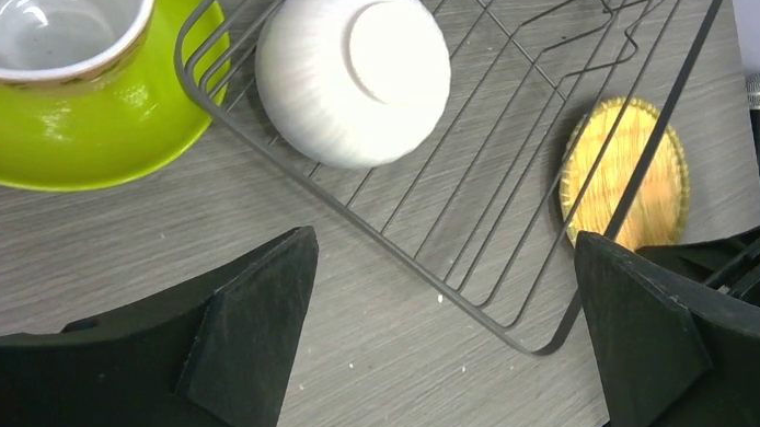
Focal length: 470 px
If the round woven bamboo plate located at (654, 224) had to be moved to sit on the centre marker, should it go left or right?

left

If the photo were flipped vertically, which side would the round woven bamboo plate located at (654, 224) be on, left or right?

right

